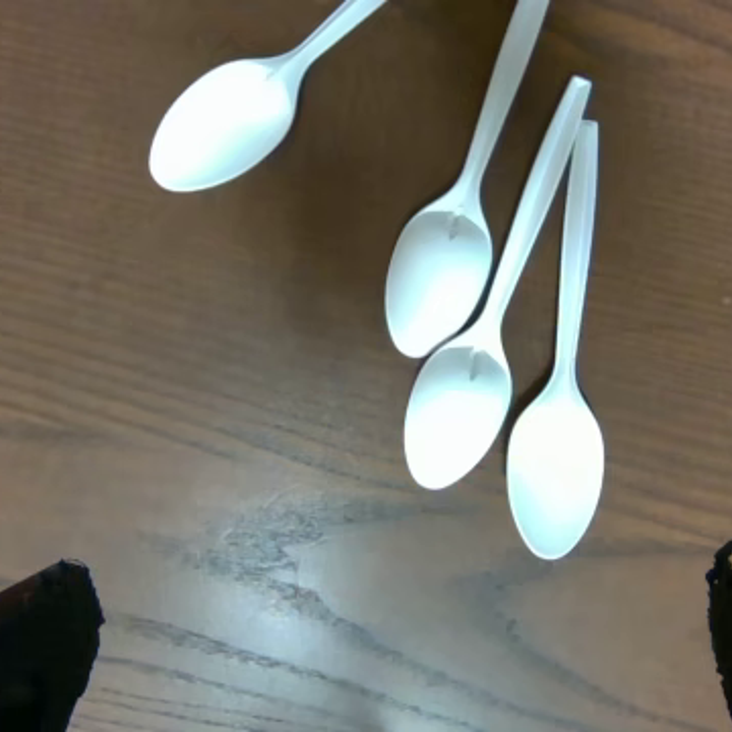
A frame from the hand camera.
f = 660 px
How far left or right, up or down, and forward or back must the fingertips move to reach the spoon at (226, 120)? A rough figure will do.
left 0.06 m; up 0.05 m; forward 0.19 m
